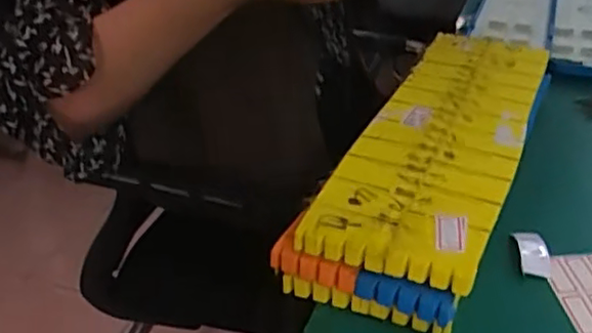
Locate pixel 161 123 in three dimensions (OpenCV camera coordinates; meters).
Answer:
(-0.162, -0.052, 0.813)

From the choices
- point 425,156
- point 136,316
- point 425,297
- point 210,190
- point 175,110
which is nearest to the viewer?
point 425,297

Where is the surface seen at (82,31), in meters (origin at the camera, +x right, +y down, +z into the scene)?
(-0.184, -0.117, 0.588)

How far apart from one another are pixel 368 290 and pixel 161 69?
0.314 m

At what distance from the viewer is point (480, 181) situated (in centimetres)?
40.2

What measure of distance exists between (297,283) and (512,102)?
0.237m

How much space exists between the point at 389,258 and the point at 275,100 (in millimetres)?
476

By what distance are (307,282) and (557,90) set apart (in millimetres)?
357

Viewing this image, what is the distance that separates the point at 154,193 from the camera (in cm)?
74.4

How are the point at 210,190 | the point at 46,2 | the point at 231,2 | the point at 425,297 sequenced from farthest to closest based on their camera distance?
the point at 210,190, the point at 46,2, the point at 231,2, the point at 425,297

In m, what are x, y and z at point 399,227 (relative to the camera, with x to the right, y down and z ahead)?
(0.056, 0.033, 0.357)

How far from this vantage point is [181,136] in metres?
0.825

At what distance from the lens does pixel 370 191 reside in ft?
1.279

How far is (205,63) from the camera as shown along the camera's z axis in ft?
2.513

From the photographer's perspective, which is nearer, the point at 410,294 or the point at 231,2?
the point at 410,294

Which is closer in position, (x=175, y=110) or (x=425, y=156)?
(x=425, y=156)

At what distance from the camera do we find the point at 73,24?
0.601m

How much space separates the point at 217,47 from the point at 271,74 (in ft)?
0.223

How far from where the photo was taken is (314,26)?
0.779m

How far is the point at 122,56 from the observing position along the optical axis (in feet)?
1.847

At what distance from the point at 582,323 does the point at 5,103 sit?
49.4 cm

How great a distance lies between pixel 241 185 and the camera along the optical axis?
2.253 feet

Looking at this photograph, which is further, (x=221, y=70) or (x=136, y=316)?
(x=136, y=316)
